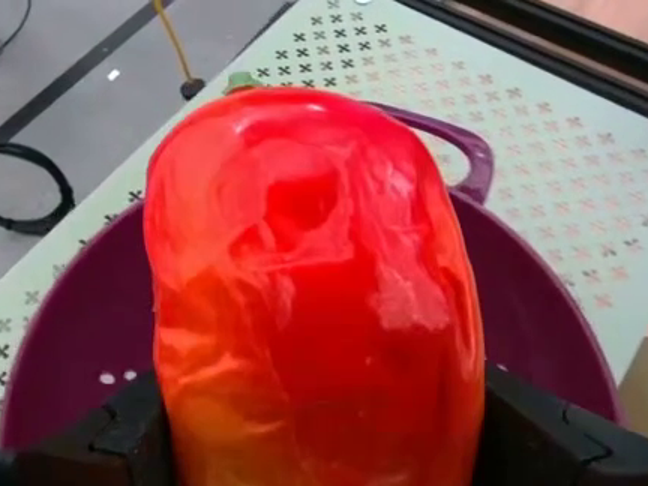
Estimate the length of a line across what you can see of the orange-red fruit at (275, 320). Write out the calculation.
Real size ≈ 4.9 cm
Edge pixels: (155, 331), (477, 304)
Apparent size = sqrt((477 - 155)^2 + (331 - 304)^2) = 323 px
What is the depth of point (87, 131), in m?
1.540
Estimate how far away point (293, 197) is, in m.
0.067
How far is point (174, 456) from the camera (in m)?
0.077
